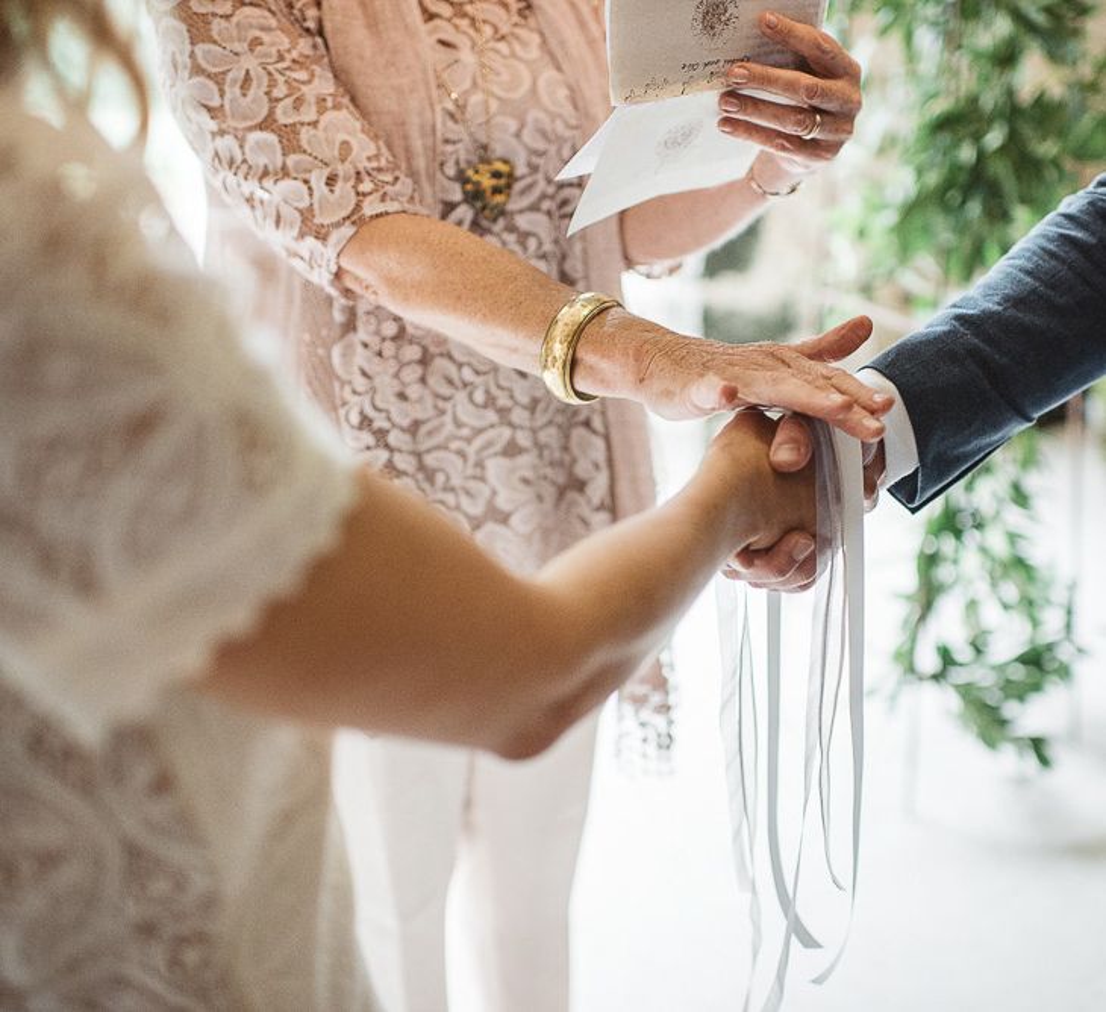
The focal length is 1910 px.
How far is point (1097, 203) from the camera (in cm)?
133.9
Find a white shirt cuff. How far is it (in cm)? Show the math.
Location: (894, 431)
Endpoints: (876, 370), (905, 476)
Span in pixels = √((905 − 876)² + (476 − 370)²) = 110 px
Real span ≈ 7.4 cm
Distance = focal length × real span / span in pixels = 1910 × 7.4 / 110 = 128.5 cm
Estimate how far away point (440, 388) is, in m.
1.33
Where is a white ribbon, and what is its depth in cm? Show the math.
Location: (818, 705)
Endpoints: (764, 1009), (827, 427)
Span in pixels = √((827 − 764)² + (1009 − 427)²) = 585 px
Real span ≈ 37.2 cm
Distance = focal length × real span / span in pixels = 1910 × 37.2 / 585 = 121.5 cm
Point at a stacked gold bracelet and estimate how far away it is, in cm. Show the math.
Location: (567, 344)
Endpoints: (553, 396), (585, 293)
Span in pixels = √((585 − 553)² + (396 − 293)²) = 108 px
Real span ≈ 6.9 cm
Distance = focal length × real span / span in pixels = 1910 × 6.9 / 108 = 122.0 cm
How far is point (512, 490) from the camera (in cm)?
134.4
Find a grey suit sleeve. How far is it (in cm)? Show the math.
Location: (1005, 347)
Endpoints: (893, 493), (1105, 174)
Span in pixels = √((1105 − 893)² + (493 − 174)²) = 383 px
Real span ≈ 26.4 cm
Distance = focal length × real span / span in pixels = 1910 × 26.4 / 383 = 131.7 cm
